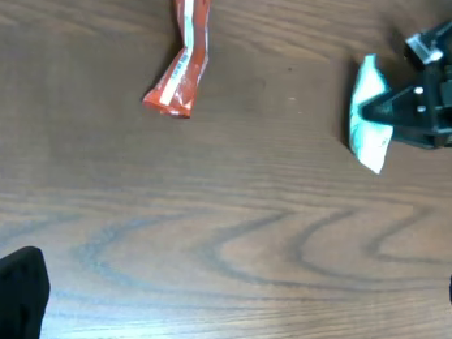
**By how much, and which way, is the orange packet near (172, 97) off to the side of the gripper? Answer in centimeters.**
7.9 cm left

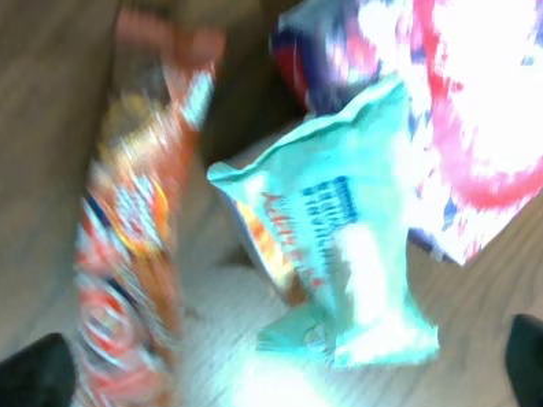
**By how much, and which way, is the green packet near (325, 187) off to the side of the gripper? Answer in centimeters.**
1.8 cm right

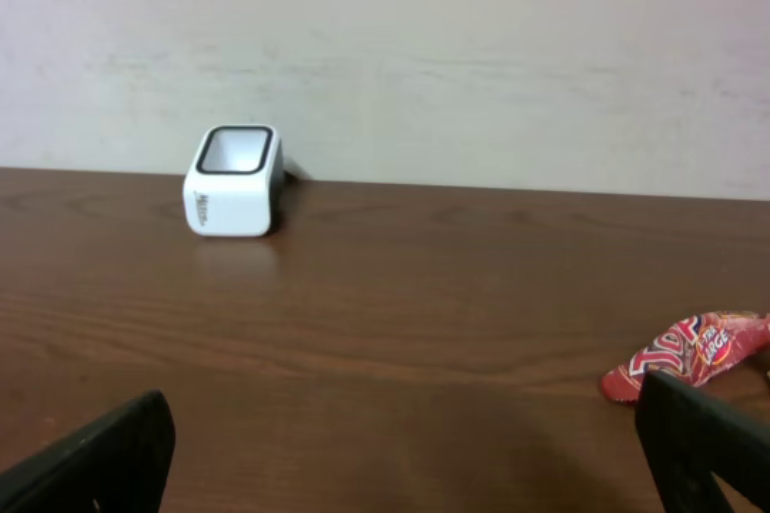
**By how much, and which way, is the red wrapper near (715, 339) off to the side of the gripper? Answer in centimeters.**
22.6 cm right

